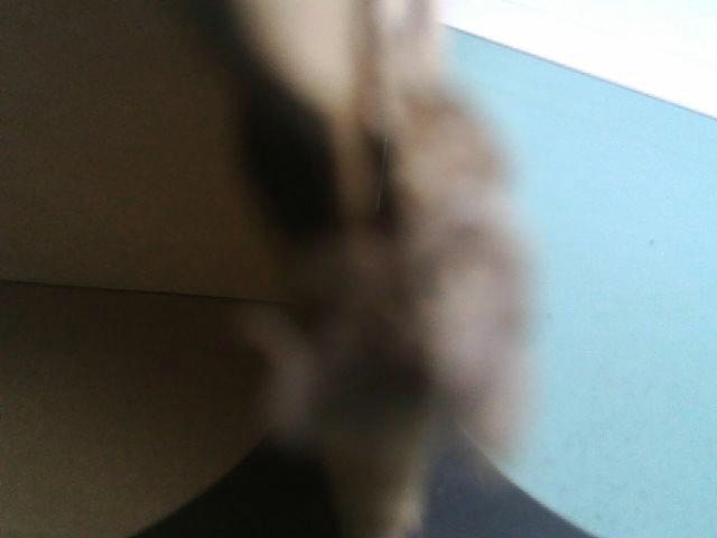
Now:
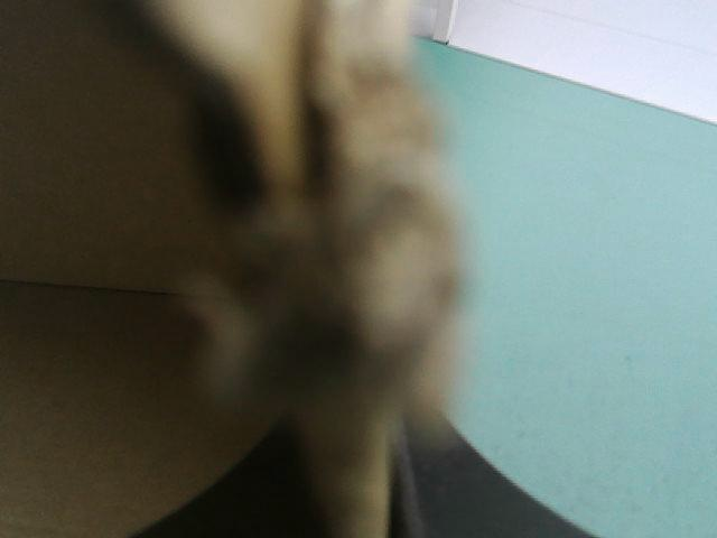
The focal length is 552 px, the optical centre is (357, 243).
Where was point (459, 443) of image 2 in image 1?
on the gripper
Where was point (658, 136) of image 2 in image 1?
[580, 106]
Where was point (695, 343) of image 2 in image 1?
[612, 297]
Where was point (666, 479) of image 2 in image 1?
[584, 423]
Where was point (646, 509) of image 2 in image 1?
[566, 451]
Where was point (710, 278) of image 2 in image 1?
[627, 237]
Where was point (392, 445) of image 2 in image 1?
on the gripper
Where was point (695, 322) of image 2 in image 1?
[612, 278]
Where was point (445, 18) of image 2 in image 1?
out of view
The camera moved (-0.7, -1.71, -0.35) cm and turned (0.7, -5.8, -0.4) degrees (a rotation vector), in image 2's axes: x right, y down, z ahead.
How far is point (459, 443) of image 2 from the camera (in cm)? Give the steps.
In image 1: it moves with the camera, so can't triangulate
Depth ≈ 8.3 cm
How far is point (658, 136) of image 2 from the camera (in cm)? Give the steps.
In image 1: (580, 106)
Lens distortion: small
Corrected for the turn = (580, 106) rotated by (-0.7, 5.8, 0.4) degrees = (648, 109)
Parallax in y = 109 − 136 = -27 px
Pixels from centre = 109 − 243 = -134 px
Depth = (focal length × move down − pixels from centre × move ahead) / parallax = (552 × (-1.71) − (-134) × (-0.35)) / (-27) = (-943.92 − 46.9) / (-27) = -990.82 / (-27) = 36.7 cm
